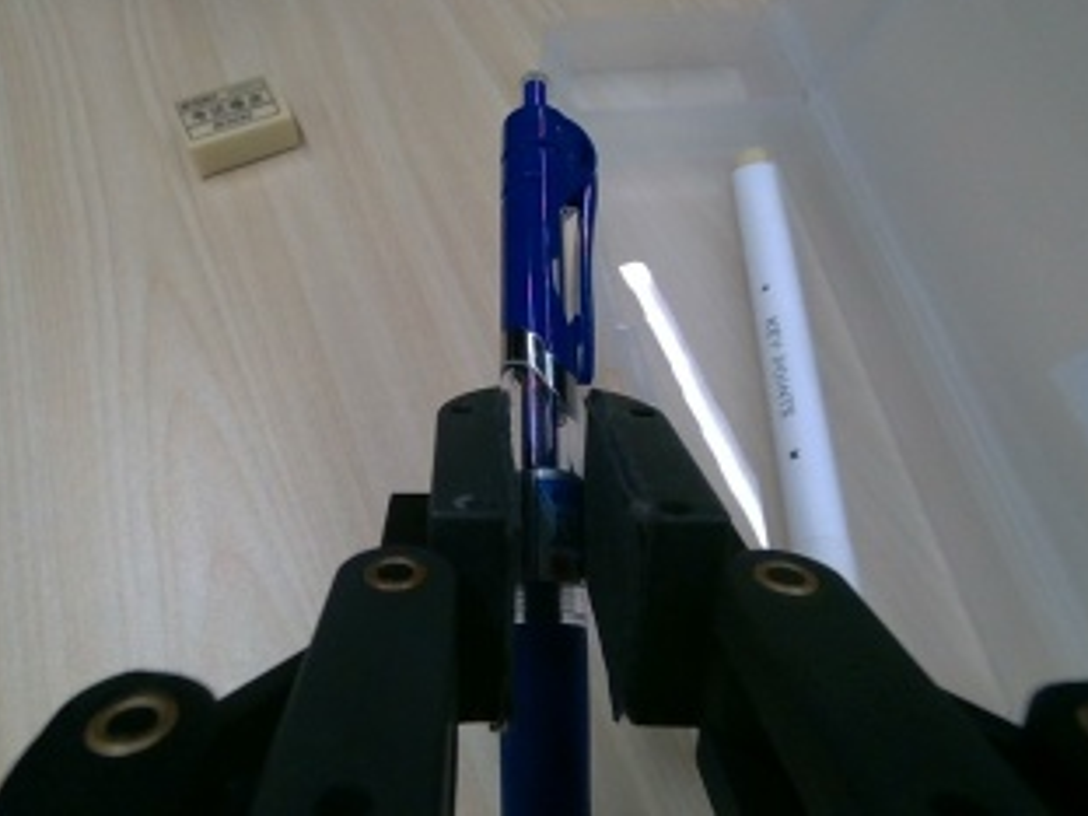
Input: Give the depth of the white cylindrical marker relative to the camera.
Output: approx. 18.6 cm
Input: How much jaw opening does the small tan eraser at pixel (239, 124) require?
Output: approx. 3.0 cm
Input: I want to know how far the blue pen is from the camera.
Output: approx. 10.4 cm
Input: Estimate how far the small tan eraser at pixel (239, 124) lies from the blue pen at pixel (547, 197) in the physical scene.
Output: approx. 15.0 cm
